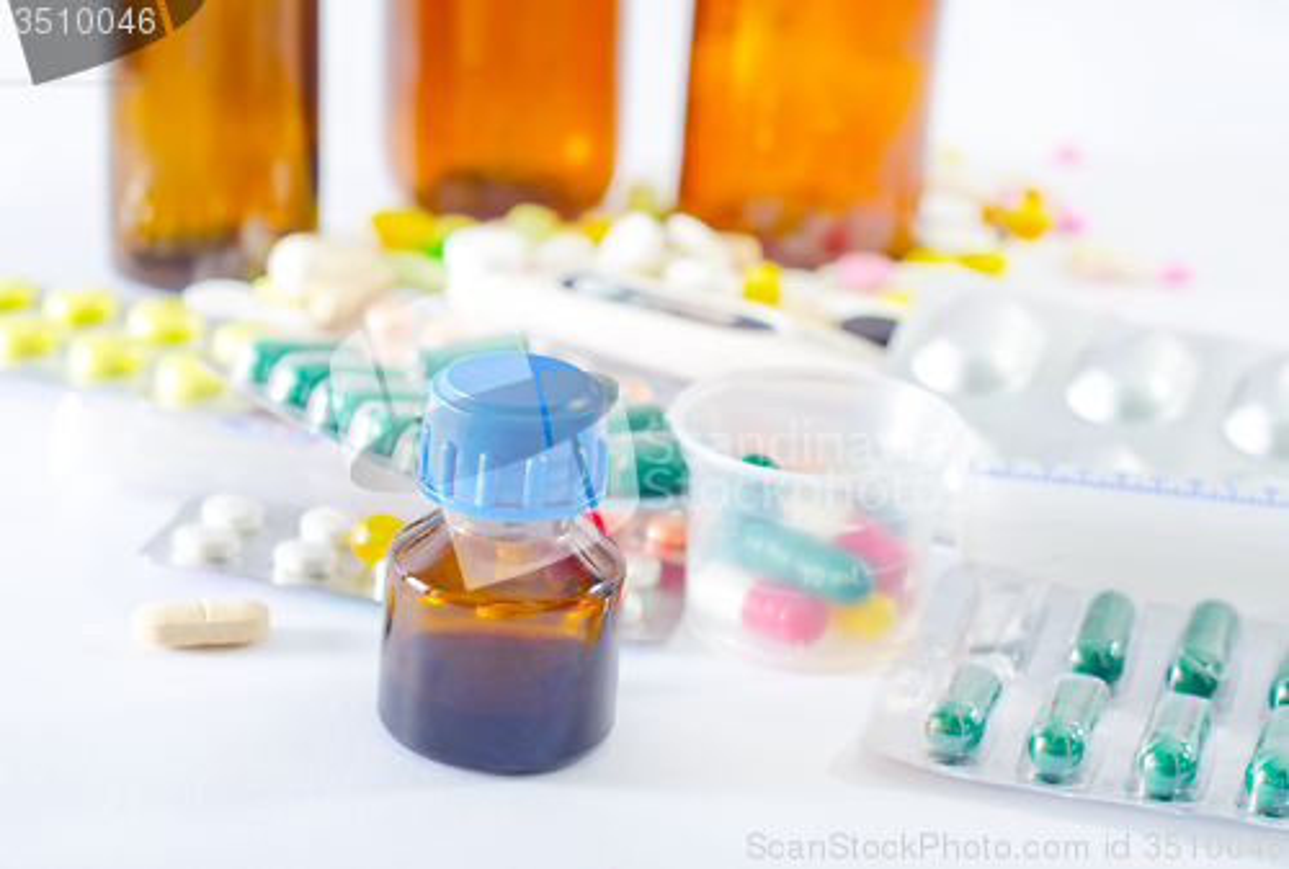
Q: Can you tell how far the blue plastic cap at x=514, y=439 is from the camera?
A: 0.274 m
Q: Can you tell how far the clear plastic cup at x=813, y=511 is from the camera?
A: 0.323 m
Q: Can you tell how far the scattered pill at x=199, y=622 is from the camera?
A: 0.316 m
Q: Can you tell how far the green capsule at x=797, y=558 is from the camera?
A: 0.322 m
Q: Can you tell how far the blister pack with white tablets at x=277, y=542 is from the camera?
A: 0.344 m
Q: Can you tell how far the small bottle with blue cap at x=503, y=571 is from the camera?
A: 0.287 m
